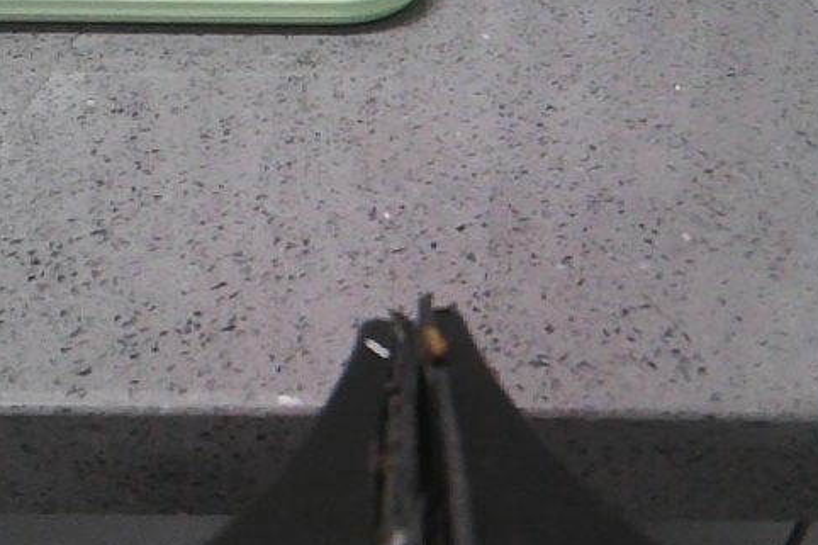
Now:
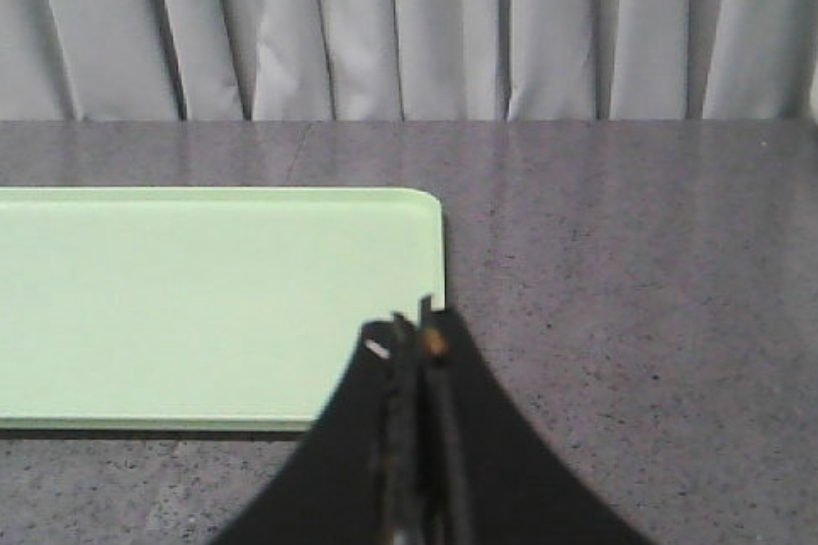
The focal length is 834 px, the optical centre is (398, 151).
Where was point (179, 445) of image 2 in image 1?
[80, 37]
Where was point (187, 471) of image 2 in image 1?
[89, 59]
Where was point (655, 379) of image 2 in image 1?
out of view
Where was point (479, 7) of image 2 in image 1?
out of view
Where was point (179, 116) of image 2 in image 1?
out of view
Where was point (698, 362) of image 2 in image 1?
out of view
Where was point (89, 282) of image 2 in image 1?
out of view
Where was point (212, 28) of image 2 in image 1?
out of view
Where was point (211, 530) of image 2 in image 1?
[116, 113]
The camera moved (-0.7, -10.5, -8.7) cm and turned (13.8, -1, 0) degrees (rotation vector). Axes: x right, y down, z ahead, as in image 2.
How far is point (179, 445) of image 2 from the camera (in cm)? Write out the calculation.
Same point in image 1: (80, 37)
Lens distortion: small
Without the rotation = (80, 37) rotated by (-13.8, 1, 0) degrees = (98, 239)
Shift in y = 239 - 445 = -206 px
Pixels from centre = 239 - 151 = 88 px
Depth = (focal length * move down - pixels from centre * move ahead) / shift = (834 * (-10.5) - 88 * (-8.7)) / (-206) = (-8757 - (-765.6)) / (-206) = -7991.4 / (-206) = 38.8 cm
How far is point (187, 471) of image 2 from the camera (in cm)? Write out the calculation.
Same point in image 1: (89, 59)
Lens distortion: small
Without the rotation = (89, 59) rotated by (-13.8, 1, 0) degrees = (105, 261)
Shift in y = 261 - 471 = -210 px
Pixels from centre = 261 - 151 = 110 px
Depth = (focal length * move down - pixels from centre * move ahead) / shift = (834 * (-10.5) - 110 * (-8.7)) / (-210) = (-8757 - (-957)) / (-210) = -7800 / (-210) = 37.1 cm
